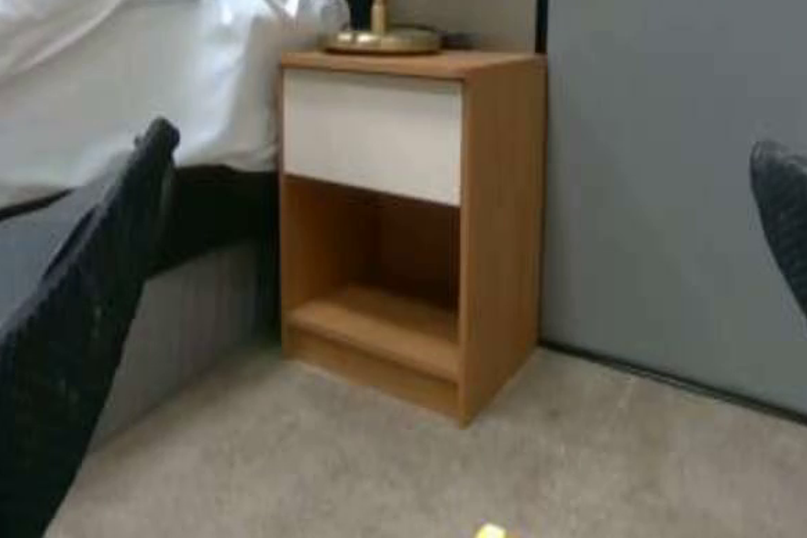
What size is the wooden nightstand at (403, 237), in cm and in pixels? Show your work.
Real size: about 46.4 cm
Opposite edges: (281, 236), (539, 239)
Size in the image = sqrt((539 - 281)^2 + (239 - 236)^2) = 258 px
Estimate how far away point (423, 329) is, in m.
1.17
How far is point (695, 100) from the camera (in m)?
1.07
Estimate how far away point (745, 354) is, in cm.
107.0
